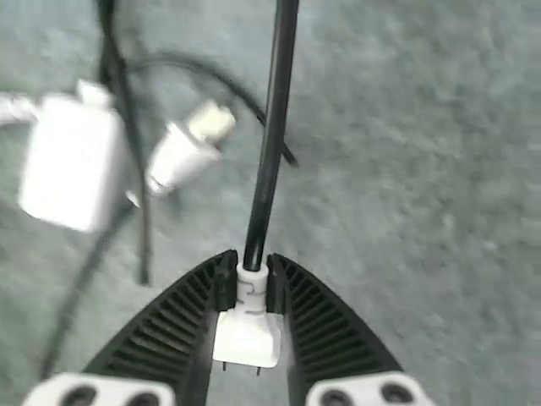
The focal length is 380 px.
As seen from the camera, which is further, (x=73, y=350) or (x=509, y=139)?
(x=73, y=350)

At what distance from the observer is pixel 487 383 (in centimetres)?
17.1

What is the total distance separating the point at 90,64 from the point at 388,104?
0.126 m

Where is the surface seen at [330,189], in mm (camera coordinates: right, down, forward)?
(22, -6, 162)

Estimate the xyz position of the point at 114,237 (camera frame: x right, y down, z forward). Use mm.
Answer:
(-73, 15, 171)

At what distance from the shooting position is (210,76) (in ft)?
0.521

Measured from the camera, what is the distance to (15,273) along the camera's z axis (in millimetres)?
176

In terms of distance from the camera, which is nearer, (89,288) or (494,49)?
(494,49)

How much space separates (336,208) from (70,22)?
0.137 meters

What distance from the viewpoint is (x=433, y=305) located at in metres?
0.167

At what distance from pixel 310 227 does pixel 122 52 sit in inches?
4.26

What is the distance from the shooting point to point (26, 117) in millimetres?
160

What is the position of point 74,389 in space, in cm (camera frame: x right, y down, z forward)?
(-3.8, 3.4, 7.0)

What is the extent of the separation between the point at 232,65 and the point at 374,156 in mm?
70

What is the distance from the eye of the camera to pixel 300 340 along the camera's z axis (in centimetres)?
9.1

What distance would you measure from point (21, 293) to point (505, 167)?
22.0 cm

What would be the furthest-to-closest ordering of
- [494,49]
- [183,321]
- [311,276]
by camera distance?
[494,49] → [311,276] → [183,321]

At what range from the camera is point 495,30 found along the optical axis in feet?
0.489

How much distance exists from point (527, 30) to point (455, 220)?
79mm

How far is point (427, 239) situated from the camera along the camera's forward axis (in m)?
0.163

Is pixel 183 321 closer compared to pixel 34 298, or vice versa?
pixel 183 321

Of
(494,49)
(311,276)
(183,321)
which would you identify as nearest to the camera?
(183,321)

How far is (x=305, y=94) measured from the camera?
6.18 inches
